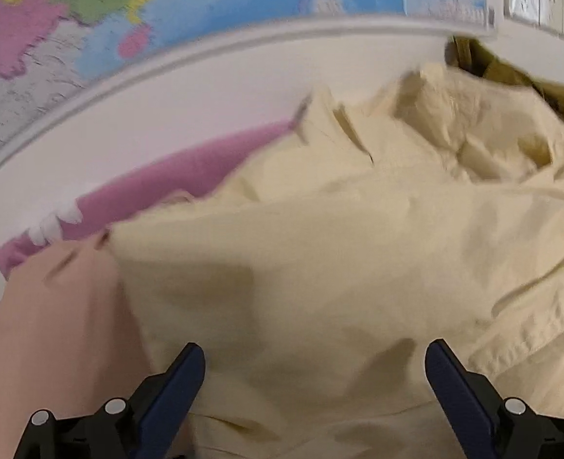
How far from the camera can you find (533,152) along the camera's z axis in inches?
7.32

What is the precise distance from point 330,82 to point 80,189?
0.288 m

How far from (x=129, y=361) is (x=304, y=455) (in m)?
0.097

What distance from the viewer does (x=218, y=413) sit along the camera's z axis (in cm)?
10.0

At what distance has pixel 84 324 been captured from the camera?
0.139 metres

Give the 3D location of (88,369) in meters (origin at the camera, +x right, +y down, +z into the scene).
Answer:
(-0.104, 0.068, 0.120)

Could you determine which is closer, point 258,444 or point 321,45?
point 258,444

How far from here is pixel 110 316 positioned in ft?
0.481

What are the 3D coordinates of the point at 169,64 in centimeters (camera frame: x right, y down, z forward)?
(-10.5, -15.3, 23.1)

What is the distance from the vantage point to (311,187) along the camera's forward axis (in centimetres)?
22.2

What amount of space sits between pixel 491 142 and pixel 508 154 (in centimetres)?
2.0

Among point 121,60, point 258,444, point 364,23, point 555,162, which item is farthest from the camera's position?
point 364,23

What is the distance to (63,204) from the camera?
27.3 centimetres

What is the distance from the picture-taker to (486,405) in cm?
5.5

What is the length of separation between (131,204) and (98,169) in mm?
56

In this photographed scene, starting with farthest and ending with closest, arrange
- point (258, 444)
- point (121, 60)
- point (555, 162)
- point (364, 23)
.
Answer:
point (364, 23), point (121, 60), point (555, 162), point (258, 444)

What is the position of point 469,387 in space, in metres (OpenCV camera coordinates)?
(0.053, 0.044, 0.064)

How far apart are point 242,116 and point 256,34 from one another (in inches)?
3.34

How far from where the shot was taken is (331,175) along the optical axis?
229 mm

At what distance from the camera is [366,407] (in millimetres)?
99

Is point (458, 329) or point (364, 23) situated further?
point (364, 23)

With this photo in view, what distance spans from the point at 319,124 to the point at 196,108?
0.119 metres

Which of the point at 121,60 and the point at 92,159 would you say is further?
the point at 92,159
